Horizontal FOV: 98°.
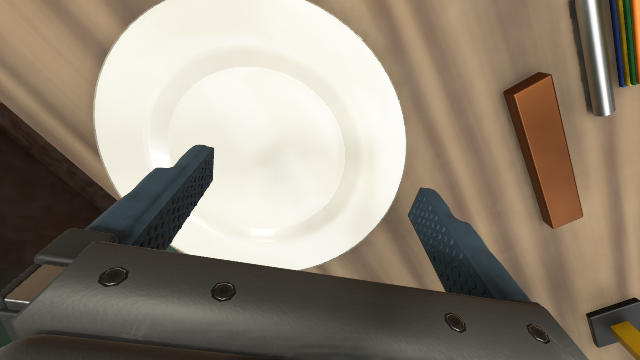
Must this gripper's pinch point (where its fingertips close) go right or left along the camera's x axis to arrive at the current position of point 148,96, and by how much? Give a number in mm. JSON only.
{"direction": "left", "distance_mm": 131}

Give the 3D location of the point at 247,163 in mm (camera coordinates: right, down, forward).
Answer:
(-66, -15, 255)

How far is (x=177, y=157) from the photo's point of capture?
0.825ft

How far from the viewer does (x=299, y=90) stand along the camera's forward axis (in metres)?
0.23

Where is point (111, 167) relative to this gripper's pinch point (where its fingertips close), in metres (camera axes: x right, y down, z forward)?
(-0.179, -0.013, 0.089)

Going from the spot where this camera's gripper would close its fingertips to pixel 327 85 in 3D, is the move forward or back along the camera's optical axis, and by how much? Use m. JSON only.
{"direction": "forward", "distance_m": 0.063}

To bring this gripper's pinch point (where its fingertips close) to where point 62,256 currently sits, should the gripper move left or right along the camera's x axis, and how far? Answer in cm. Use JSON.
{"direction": "left", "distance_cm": 5.9}

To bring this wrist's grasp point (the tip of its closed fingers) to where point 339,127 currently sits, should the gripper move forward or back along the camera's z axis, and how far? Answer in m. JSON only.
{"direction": "forward", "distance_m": 0.087}

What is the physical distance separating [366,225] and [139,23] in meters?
0.24

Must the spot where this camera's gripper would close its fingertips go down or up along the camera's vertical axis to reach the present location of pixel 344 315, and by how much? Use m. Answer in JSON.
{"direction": "down", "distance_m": 0.026}

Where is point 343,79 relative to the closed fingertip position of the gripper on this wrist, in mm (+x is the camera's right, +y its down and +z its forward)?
(19, -78, 58)

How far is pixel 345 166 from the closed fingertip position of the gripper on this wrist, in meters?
0.11

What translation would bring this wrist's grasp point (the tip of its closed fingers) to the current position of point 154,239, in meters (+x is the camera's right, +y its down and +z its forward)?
(-0.052, 0.017, -0.063)

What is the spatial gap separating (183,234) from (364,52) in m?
0.24

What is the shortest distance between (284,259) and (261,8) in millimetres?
227

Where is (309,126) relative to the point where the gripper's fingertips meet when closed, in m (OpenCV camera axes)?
(-0.008, -0.048, 0.087)

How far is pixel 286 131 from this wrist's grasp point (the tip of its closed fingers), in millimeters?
103

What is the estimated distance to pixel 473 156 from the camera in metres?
0.26

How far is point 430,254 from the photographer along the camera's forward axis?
0.13 meters

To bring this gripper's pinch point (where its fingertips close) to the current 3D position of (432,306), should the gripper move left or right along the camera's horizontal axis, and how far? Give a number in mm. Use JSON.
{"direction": "right", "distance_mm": 27}
